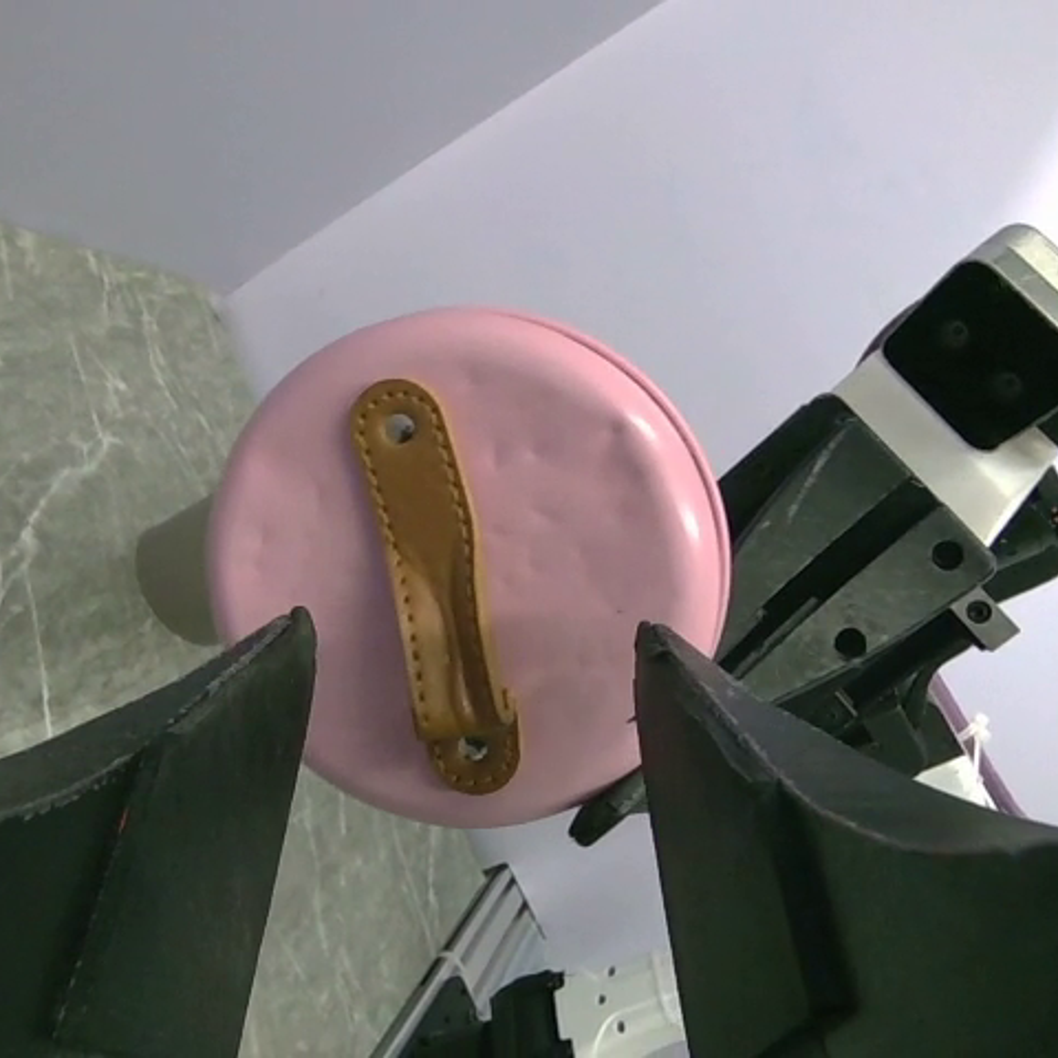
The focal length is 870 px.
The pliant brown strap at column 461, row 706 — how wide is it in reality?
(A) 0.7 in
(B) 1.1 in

A

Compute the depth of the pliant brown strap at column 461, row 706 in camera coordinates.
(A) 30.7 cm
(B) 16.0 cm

B

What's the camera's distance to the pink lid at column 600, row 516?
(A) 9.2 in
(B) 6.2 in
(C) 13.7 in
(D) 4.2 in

B

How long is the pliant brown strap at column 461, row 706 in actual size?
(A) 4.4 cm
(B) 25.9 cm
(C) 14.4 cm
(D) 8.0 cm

D

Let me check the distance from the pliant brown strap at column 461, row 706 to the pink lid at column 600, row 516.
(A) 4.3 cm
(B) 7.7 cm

A

